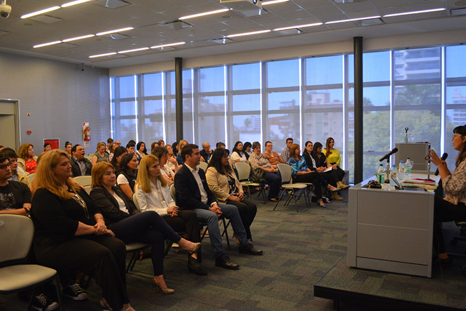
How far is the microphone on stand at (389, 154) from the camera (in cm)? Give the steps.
Edge pixels: (379, 161), (397, 148)
True span: about 22.4 cm
Span in the image = sqrt((397 - 379)^2 + (161 - 148)^2) = 22 px
Focal length: about 370 px
Distance = focal length * true span / span in the image = 370 * 22.4 / 22 = 376.7 cm
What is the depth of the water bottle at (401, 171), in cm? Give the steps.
Edge pixels: (401, 160), (400, 182)
True span: about 23.9 cm
Span in the image = sqrt((401 - 400)^2 + (182 - 160)^2) = 22 px
Distance = focal length * true span / span in the image = 370 * 23.9 / 22 = 402.0 cm
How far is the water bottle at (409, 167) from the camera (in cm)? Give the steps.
Edge pixels: (410, 158), (406, 174)
True span: about 20.5 cm
Span in the image = sqrt((410 - 406)^2 + (174 - 158)^2) = 16 px
Distance = focal length * true span / span in the image = 370 * 20.5 / 16 = 474.1 cm
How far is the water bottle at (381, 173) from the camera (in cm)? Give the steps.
Edge pixels: (381, 163), (380, 183)
True span: about 21.1 cm
Span in the image = sqrt((381 - 380)^2 + (183 - 163)^2) = 20 px
Distance = focal length * true span / span in the image = 370 * 21.1 / 20 = 390.4 cm
